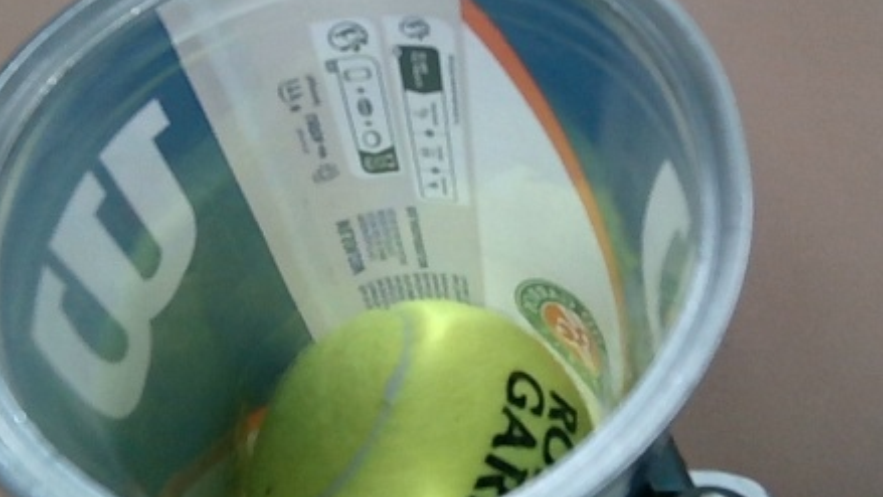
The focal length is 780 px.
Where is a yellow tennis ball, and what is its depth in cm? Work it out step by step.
Pixel: (425, 407)
Edges: (246, 470), (559, 366)
Size in the image = sqrt((559 - 246)^2 + (470 - 366)^2) = 330 px
Physical size ≈ 6.5 cm
Depth = focal length * physical size / size in the image = 780 * 6.5 / 330 = 15.4 cm
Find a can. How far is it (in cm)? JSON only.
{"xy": [318, 115], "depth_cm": 15.1}
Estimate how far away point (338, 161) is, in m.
0.158
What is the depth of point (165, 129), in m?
0.135
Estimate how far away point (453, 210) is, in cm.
16.6
